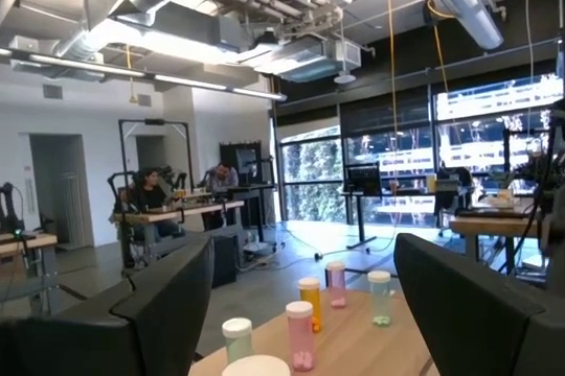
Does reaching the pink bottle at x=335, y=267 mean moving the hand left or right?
Right, that's it.
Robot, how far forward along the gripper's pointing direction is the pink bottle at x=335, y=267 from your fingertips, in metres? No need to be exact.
0.32 m along the approach axis.
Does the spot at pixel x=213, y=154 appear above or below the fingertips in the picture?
In the picture, the spot at pixel x=213, y=154 is above the fingertips.
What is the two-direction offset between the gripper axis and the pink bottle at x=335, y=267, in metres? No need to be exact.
Shift 0.08 m right and 0.21 m down.
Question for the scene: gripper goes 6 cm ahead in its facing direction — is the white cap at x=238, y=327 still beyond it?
yes
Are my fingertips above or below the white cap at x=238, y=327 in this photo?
In the photo, the fingertips are above the white cap at x=238, y=327.
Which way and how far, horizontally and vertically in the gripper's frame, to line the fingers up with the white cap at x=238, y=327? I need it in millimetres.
Move the gripper 41 mm left and 162 mm down.
